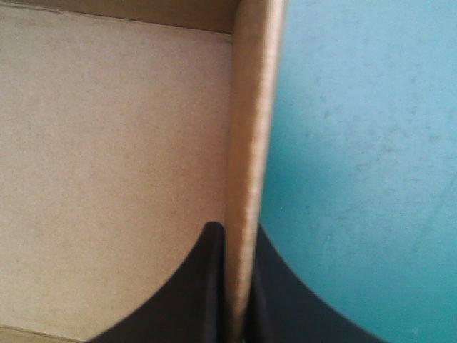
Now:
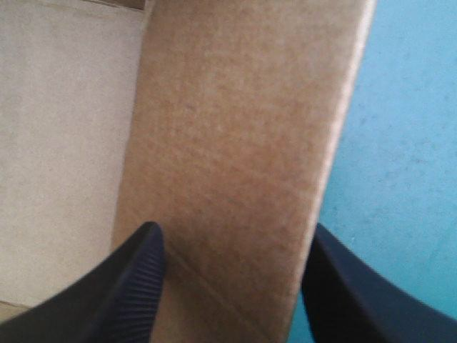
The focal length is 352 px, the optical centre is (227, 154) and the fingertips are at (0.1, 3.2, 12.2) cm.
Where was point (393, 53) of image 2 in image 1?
[351, 38]
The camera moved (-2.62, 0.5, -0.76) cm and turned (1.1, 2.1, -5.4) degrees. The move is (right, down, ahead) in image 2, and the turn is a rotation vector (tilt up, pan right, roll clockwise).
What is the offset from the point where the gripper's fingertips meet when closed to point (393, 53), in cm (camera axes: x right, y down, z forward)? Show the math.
In image 1: (351, 38)
Lens distortion: small
Corrected for the turn = (351, 38) rotated by (-1.1, -2.1, 5.4) degrees = (346, 58)
Parallax in x = 346 - 393 = -47 px
Pixels from centre = 346 - 227 = 119 px
Depth = (focal length * move right - pixels from centre * move ahead) / parallax = (352 * (-2.62) - 119 * (-0.76)) / (-47) = (-922.24 - (-90.44)) / (-47) = -831.8 / (-47) = 17.7 cm
Right of the camera = (x - centre x) * depth / focal length = (393 - 227) * 17.7 / 352 = 8.3 cm
Down from the camera = (y - centre y) * depth / focal length = (53 - 154) * 17.7 / 352 = -5.1 cm
Offset = (right, down, depth) - fingertips = (8.3, -5.1, 17.7) - (0.1, 3.2, 12.2) = (8.2, -8.3, 5.5) cm
Is that point where the fingertips would close? no
